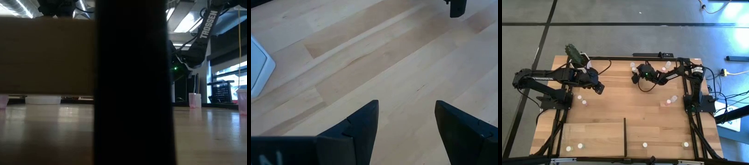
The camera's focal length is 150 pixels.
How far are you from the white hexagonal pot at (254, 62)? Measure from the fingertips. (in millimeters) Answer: I estimate 274 mm.
